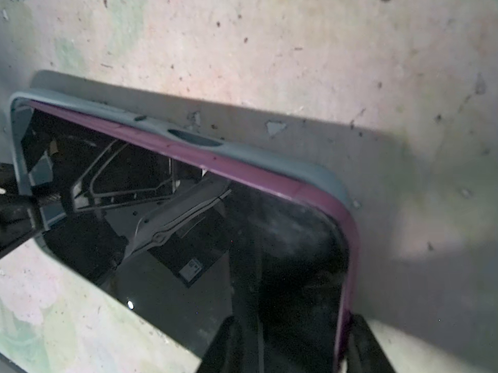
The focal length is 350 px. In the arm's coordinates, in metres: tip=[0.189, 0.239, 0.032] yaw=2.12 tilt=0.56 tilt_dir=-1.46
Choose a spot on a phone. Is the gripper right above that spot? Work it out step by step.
Phone: at (212, 239)
Going straight down, the gripper lands at: (291, 323)
Offset right in the picture ≈ -0.029 m
Offset up in the picture ≈ 0.016 m
Picture right, in the arm's axes = (cos(yaw), sin(yaw)) = (cos(2.12), sin(2.12)) = (-0.522, 0.853)
Picture up, in the arm's axes = (-sin(yaw), cos(yaw)) = (-0.853, -0.522)
Move = offset right * picture right + offset up * picture up = -0.029 * (-0.522, 0.853) + 0.016 * (-0.853, -0.522) = (0.001, -0.033) m
New position = tip + move = (0.189, 0.239) + (0.001, -0.033) = (0.190, 0.206) m
Distance to move = sqrt(0.001^2 + (-0.033)^2) = 0.033 m
Lined up (within 0.02 m)? 0.033 >= 0.02, so no
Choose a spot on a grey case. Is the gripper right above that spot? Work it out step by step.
Grey case: at (256, 154)
Going straight down, the gripper lands at: (291, 323)
Offset right in the picture ≈ -0.019 m
Offset up in the picture ≈ 0.041 m
Picture right, in the arm's axes = (cos(yaw), sin(yaw)) = (cos(2.12), sin(2.12)) = (-0.522, 0.853)
Picture up, in the arm's axes = (-sin(yaw), cos(yaw)) = (-0.853, -0.522)
Move = offset right * picture right + offset up * picture up = -0.019 * (-0.522, 0.853) + 0.041 * (-0.853, -0.522) = (-0.025, -0.038) m
New position = tip + move = (0.189, 0.239) + (-0.025, -0.038) = (0.164, 0.201) m
Distance to move = sqrt((-0.025)^2 + (-0.038)^2) = 0.045 m
Lined up (within 0.02 m)? 0.045 >= 0.02, so no
